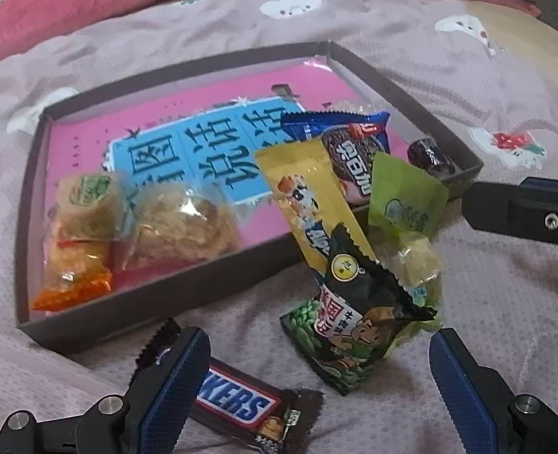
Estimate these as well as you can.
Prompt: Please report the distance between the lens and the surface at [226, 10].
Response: Around 42.5 cm.

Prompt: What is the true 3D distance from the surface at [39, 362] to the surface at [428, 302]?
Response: Best guess: 20.4 cm.

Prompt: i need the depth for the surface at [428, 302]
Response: The camera is 17.0 cm from the surface at [428, 302].

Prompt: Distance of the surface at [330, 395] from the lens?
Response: 15.1 cm.

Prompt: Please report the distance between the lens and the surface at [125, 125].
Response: It's roughly 28.3 cm from the lens.

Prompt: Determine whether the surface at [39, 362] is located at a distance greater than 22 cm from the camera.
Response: No.

